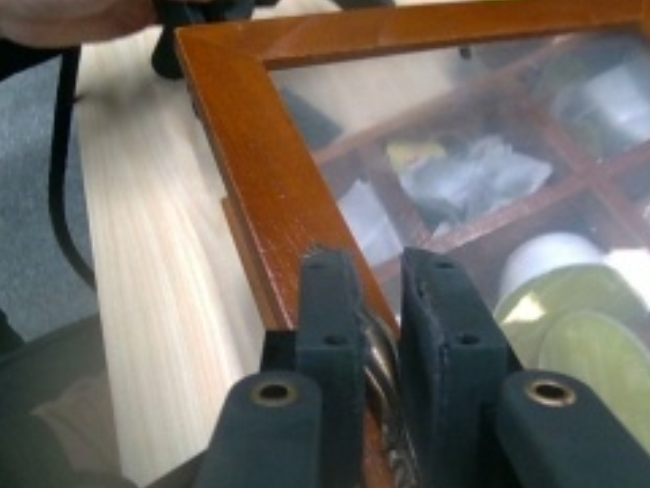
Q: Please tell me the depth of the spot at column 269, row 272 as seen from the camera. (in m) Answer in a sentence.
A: The camera sees the spot at column 269, row 272 at a depth of 0.156 meters.
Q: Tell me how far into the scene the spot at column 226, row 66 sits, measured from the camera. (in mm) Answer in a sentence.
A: The estimated depth of the spot at column 226, row 66 from the camera is 216 millimeters.
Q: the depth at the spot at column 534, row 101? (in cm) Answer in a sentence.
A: Relative to the camera, the spot at column 534, row 101 sits at a depth of 24.1 centimeters.
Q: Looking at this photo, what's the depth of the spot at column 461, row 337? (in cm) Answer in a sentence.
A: From the lens, the spot at column 461, row 337 is about 7.9 centimeters away.
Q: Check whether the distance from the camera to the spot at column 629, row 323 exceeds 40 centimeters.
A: no
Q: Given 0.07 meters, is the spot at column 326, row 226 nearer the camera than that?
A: no
